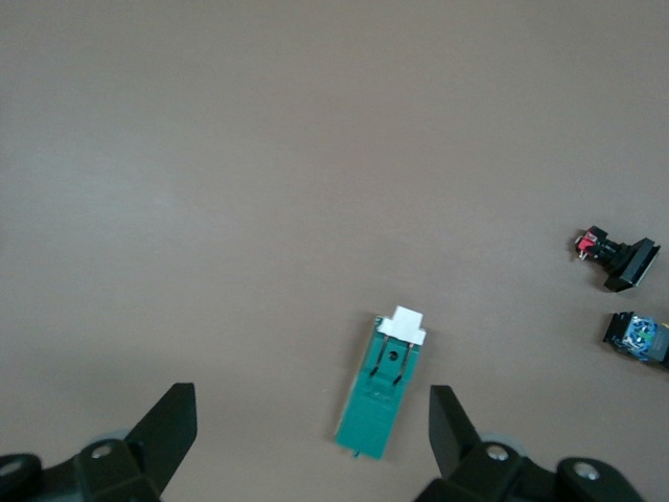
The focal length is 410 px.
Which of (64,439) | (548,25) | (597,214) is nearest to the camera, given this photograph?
(64,439)

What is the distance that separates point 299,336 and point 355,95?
26.4 cm

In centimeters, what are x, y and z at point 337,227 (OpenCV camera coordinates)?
(-0.1, -2.9, 41.9)

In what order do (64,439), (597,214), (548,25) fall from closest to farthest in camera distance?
(64,439), (597,214), (548,25)

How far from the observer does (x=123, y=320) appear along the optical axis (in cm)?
40.2

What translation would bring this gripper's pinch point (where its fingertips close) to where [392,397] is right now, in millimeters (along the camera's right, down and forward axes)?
(59, 65, 196)

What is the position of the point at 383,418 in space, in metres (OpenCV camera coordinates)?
(0.040, 0.145, 0.358)

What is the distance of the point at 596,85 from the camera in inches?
17.54

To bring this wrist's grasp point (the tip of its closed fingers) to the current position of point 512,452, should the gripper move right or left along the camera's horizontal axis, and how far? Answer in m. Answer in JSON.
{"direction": "right", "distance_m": 0.056}

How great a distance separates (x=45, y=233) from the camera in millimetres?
417

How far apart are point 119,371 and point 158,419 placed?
1.054 ft

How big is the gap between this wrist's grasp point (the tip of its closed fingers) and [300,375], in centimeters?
23.8

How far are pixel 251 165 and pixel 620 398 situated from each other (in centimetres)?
43.7

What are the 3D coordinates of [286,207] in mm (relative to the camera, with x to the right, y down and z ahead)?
(-53, -50, 422)

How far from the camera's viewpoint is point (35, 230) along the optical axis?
417 millimetres

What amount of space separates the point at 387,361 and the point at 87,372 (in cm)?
29.2

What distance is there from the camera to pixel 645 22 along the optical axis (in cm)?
45.8

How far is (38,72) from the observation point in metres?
0.45

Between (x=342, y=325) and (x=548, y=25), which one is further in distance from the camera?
(x=548, y=25)

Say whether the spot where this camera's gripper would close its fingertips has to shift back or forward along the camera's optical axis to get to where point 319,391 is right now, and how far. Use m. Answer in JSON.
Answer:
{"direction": "forward", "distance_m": 0.227}

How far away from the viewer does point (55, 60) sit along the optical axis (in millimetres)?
450

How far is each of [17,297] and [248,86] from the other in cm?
32.4

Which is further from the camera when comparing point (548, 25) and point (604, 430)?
point (548, 25)

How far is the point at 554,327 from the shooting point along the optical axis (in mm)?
403

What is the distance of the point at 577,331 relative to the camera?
15.83 inches

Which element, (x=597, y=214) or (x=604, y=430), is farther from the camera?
(x=597, y=214)

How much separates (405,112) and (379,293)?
19.8 centimetres
